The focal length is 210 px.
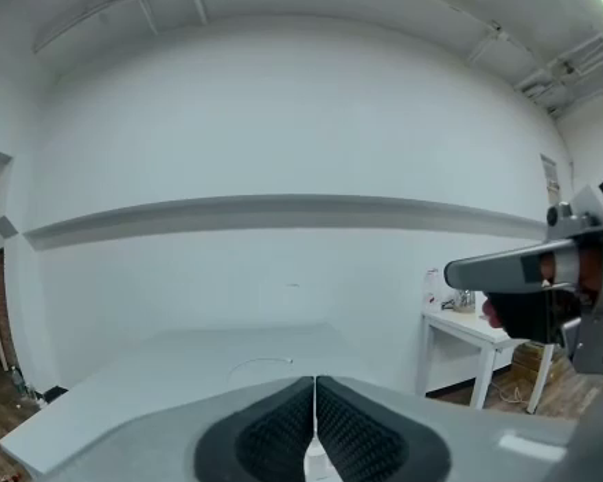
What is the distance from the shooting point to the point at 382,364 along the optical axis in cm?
116.9

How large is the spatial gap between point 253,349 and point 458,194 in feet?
5.003

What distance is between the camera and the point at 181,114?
1142mm

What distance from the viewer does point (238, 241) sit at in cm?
122.9

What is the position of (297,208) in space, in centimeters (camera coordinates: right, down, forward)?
(-2.5, -20.0, 126.4)

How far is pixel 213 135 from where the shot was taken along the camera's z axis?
3.724ft

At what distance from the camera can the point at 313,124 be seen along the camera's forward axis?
1.166 meters

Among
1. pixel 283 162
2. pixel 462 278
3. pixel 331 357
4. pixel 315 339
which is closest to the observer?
pixel 462 278

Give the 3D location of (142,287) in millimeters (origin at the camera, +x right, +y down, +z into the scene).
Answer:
(-1056, 267, 1169)

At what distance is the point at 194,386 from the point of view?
521 millimetres

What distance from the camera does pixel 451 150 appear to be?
120.9 cm

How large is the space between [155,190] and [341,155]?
3.513 feet

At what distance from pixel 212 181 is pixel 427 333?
5.328 ft

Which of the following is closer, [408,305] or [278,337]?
[278,337]

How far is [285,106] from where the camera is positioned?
117.1 centimetres

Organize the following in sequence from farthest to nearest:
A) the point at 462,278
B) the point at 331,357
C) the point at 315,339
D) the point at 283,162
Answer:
the point at 283,162 → the point at 315,339 → the point at 331,357 → the point at 462,278

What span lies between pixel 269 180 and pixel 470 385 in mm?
2318

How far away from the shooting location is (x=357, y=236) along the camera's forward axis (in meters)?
1.259

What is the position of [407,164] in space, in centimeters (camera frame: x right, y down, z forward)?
(63.1, -48.9, 117.2)

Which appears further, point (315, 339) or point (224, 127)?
point (224, 127)

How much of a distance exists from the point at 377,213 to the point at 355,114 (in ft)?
2.062

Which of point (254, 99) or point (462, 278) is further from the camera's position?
point (254, 99)

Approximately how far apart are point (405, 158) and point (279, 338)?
49.82 inches
